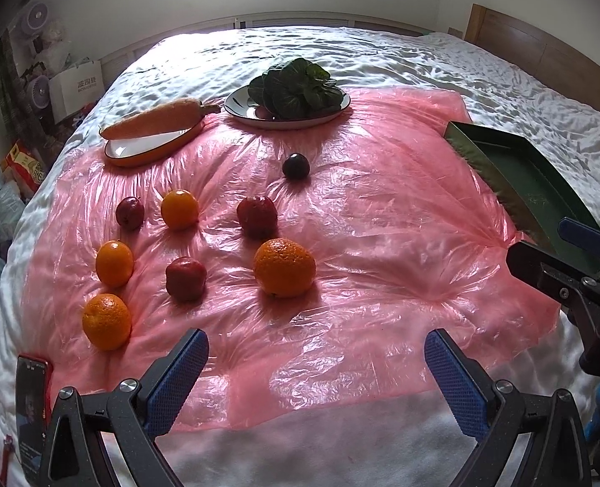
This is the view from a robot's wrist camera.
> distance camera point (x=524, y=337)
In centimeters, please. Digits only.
12.7
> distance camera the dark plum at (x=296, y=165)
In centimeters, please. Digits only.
24.6
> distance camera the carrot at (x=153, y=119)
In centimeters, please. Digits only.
29.6
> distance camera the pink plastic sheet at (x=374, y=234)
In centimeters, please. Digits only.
19.6
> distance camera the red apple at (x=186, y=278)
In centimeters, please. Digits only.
17.1
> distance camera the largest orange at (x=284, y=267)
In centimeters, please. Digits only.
16.5
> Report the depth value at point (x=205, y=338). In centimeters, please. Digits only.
10.6
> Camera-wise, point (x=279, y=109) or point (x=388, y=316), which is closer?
point (x=388, y=316)
